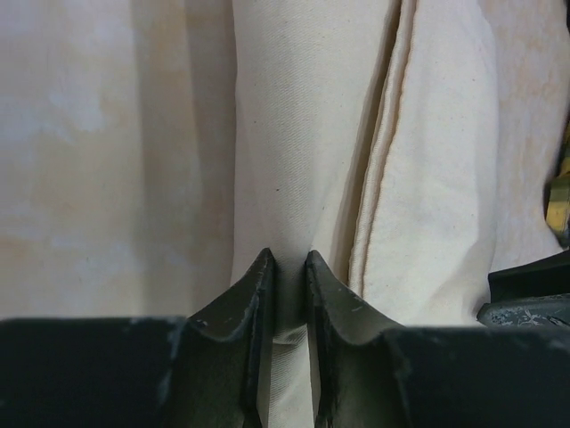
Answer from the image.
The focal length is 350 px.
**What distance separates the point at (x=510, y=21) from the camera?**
36.8 centimeters

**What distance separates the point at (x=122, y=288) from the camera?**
15.1 centimeters

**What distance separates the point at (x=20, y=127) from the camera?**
12.5 centimeters

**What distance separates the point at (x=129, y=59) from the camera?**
14.5 centimeters

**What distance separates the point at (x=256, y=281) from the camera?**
10.7 centimeters

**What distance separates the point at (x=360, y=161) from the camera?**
20.1 centimeters

